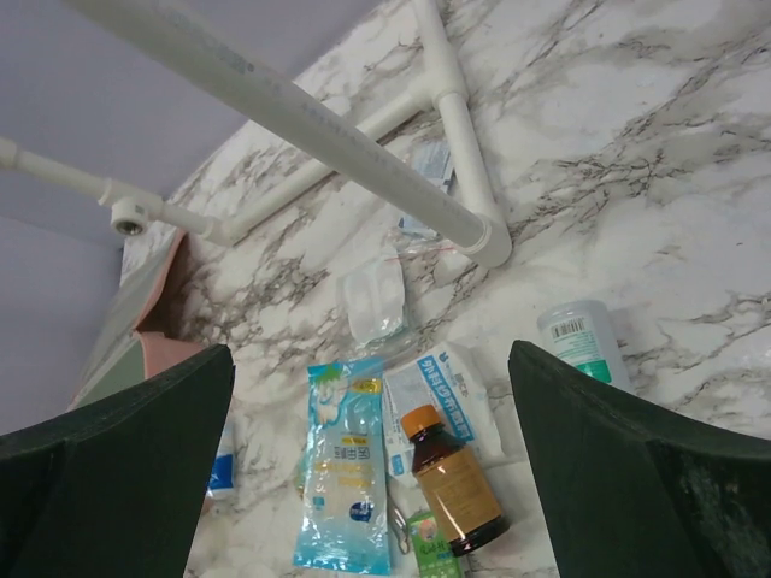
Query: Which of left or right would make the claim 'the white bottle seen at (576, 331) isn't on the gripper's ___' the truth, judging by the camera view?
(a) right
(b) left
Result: (b)
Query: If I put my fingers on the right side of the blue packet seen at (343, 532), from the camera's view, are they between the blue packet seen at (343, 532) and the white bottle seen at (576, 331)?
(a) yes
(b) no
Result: (a)
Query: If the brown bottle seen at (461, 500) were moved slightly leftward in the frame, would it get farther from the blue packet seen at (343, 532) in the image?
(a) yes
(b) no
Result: (b)
